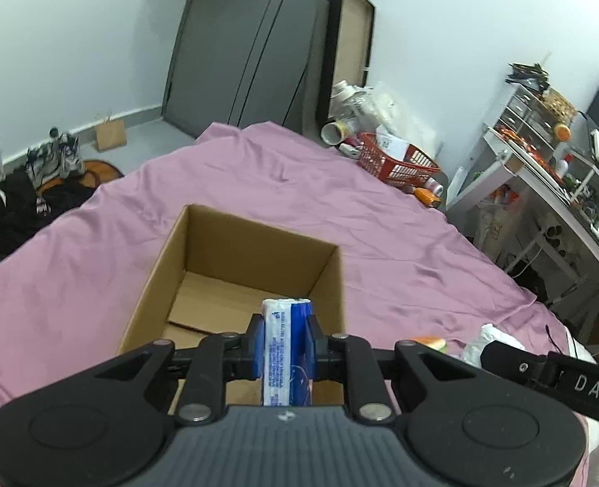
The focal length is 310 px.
> Tell me if the blue-and-white tissue pack near x=287, y=345 is farther away than the point near x=247, y=270. Return JSON.
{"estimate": false}
> In terms of distance to the camera, which is greater: the point at x=374, y=74 or the point at x=466, y=285? Return JSON.
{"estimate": "point at x=374, y=74"}
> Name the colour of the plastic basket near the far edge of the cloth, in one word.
Red
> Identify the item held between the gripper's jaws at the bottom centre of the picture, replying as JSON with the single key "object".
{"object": "blue-and-white packet"}
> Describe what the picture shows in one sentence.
A black robotic gripper holds a blue-and-white packet in front of an open cardboard box on a surface covered with a pinkish-purple cloth, with a red basket of items and a cluttered desk in the background.
